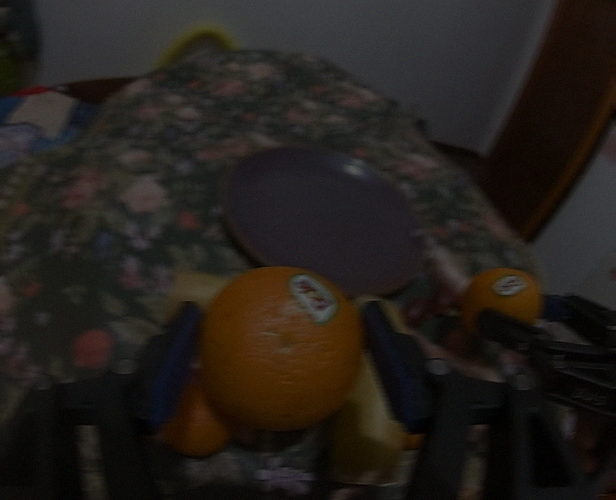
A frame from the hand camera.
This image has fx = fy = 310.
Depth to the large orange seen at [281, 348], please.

3.6 inches

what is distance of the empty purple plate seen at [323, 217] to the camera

11.1 inches

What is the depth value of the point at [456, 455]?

1.8 inches

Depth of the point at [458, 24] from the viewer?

49.7 inches

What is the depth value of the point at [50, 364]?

4.8 inches

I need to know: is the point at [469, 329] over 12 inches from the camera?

nope

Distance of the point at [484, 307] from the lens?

6.7 inches

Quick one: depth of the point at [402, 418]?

2.6 inches

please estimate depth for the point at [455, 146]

80.5 inches

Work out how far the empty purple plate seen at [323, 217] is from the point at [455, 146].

87.4 inches

